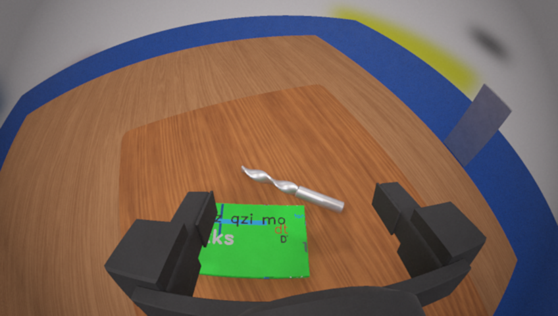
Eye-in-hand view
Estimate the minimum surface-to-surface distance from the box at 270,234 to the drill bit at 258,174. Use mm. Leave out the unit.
8
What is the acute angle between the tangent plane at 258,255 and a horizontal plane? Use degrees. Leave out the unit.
0
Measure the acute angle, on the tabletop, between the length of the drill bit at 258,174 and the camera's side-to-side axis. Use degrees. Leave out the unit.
22
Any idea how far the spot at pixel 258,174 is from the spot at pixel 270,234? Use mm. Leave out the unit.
64
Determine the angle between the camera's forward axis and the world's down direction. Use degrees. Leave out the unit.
39
